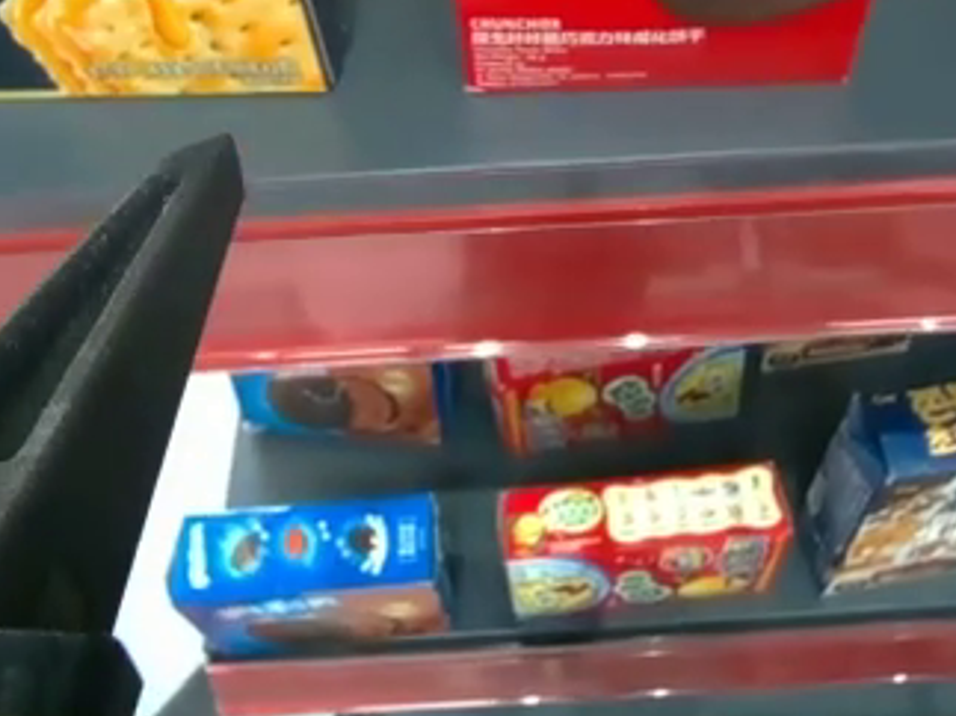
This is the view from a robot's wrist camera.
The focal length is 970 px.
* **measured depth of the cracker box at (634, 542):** 19.5 in
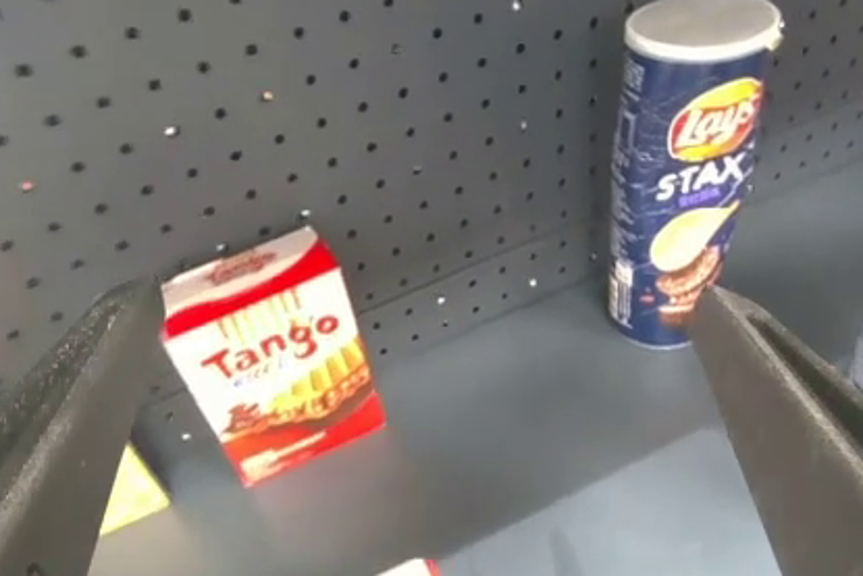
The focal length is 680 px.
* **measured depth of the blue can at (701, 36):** 13.3 in
